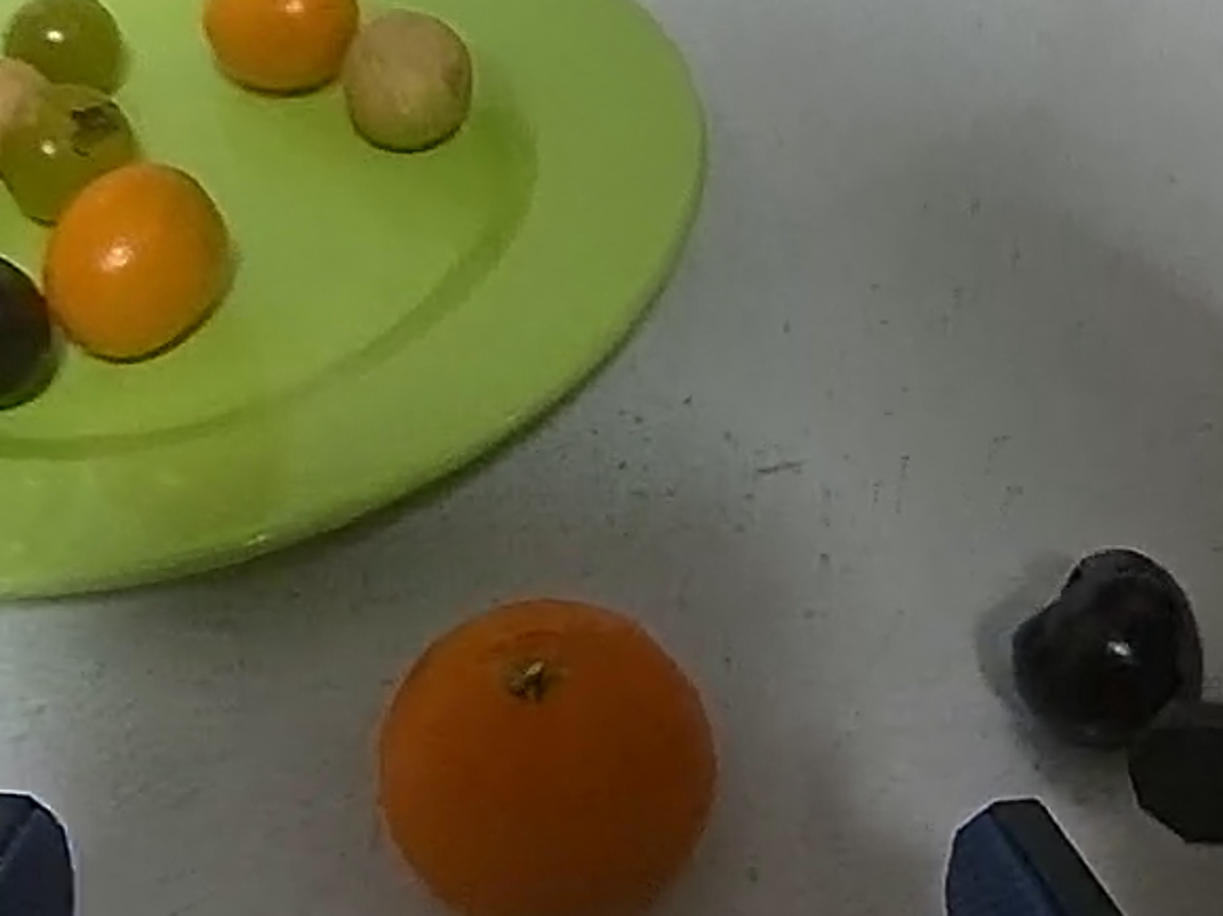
[request] Is a small rightward camera yaw a good way to centre the plum?
(A) no (B) yes
[reply] (B)
[request] Would pulling the orange at (x=546, y=767) toward the plum mean dragging it to the left in the image?
(A) no (B) yes
[reply] (A)
